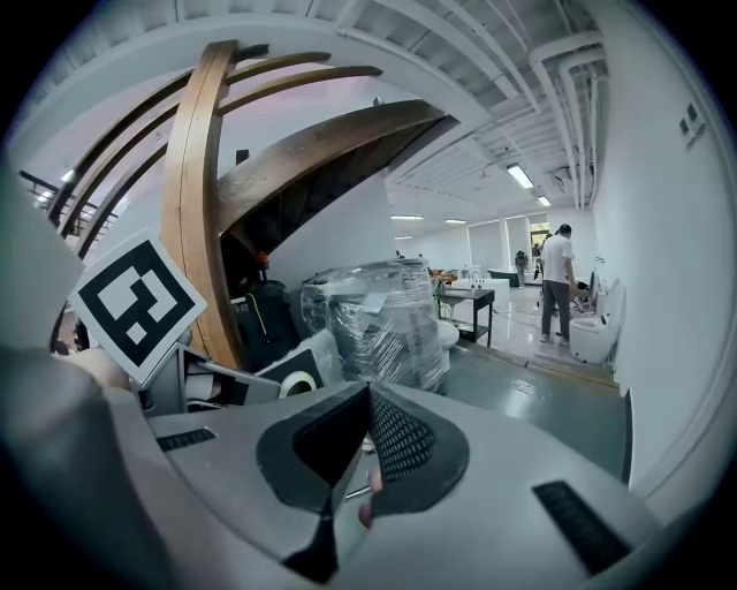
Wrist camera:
Q: For the point at (287,382) and the point at (233,279), whose distance to the camera is larger? Answer in a sentence.
A: I'd go with the point at (233,279).
Q: How far apart, point to point, are the point at (393,376) and the point at (233,279)? Answer in a sentence.
A: It's about 54.5 inches.
Q: How distant is the point at (342,214) from the point at (320,165)? Tell me briefly.
A: About 53.7 inches.
Q: depth of the point at (342,214)
Tell me briefly.
A: Somewhere near 76.7 inches.
